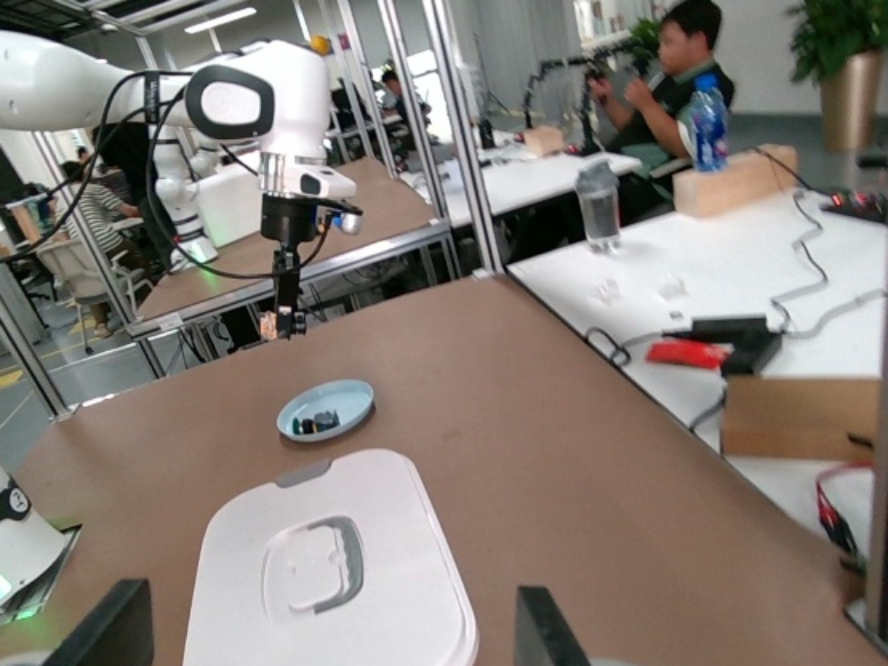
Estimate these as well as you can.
[request] Can you see the box?
[reply] yep
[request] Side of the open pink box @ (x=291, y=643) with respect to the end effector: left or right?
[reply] not visible
